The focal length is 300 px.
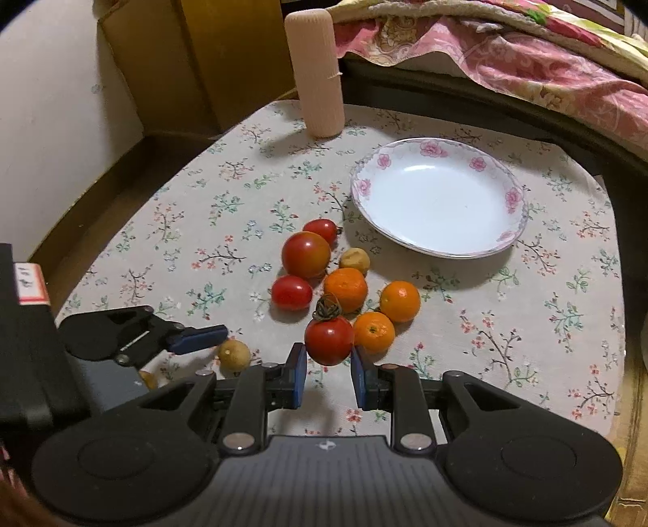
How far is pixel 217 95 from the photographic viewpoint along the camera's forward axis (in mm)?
628

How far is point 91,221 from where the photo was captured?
0.804m

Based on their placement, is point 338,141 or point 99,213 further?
point 99,213

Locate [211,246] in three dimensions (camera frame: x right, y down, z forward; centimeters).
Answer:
(-12.1, -3.6, 30.3)

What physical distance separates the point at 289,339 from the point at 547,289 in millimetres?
236

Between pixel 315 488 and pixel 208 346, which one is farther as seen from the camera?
pixel 208 346

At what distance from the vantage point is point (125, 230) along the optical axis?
335 mm

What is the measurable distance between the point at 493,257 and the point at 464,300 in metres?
0.060

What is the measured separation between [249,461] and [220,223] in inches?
12.06

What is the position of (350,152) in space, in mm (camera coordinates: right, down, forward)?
(31, -166, 367)

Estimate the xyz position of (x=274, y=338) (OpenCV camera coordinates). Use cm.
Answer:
(-4.2, 4.7, 24.0)

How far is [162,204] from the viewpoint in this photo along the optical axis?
352mm

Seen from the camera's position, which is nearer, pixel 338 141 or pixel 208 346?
pixel 208 346

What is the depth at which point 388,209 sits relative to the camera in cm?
28.9

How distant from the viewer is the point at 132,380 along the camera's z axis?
133mm

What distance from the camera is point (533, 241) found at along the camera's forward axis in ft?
0.830

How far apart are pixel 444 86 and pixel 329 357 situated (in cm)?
40.5

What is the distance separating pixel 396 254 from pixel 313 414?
15.4cm

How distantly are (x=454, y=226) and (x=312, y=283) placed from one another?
146 mm

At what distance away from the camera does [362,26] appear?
1.045 feet

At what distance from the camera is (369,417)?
0.197m

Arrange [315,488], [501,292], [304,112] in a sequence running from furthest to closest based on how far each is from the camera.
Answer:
[304,112]
[501,292]
[315,488]

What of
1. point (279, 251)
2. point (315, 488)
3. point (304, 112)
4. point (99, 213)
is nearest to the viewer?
point (315, 488)
